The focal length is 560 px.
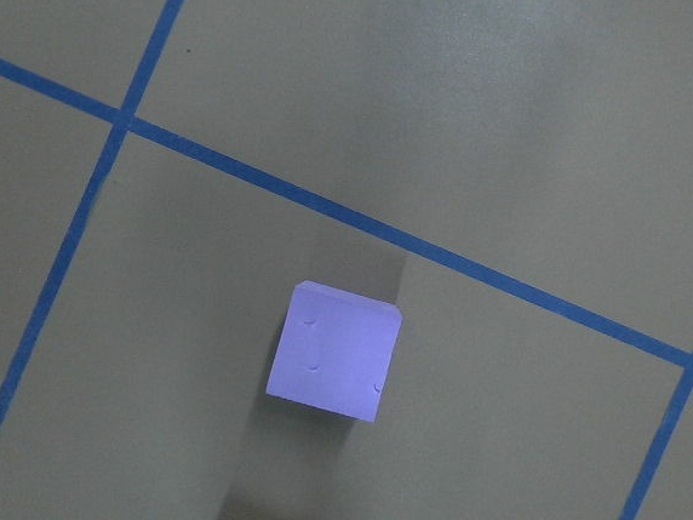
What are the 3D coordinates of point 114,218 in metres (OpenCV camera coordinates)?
(-0.152, -0.027, 0.371)

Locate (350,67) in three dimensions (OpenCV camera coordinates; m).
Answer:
(0.003, -0.127, 0.367)

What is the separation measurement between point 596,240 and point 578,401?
109 mm

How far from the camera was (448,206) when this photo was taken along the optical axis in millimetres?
368

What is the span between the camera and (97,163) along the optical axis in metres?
0.37

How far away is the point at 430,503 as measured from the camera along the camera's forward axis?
1.225ft

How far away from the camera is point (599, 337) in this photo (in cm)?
36.9

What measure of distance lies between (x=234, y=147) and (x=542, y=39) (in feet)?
0.71

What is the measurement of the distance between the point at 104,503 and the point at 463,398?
248 millimetres

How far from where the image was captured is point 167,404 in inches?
14.69

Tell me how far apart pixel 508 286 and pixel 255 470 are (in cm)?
20.8

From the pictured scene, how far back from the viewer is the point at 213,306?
37.1 cm

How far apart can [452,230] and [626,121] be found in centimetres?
13.7

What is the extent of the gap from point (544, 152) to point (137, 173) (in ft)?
0.88

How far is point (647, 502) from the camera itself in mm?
372

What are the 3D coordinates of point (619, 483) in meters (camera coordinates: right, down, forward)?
(0.184, 0.150, 0.372)

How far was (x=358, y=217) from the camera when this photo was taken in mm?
369

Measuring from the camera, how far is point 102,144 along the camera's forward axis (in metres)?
0.37
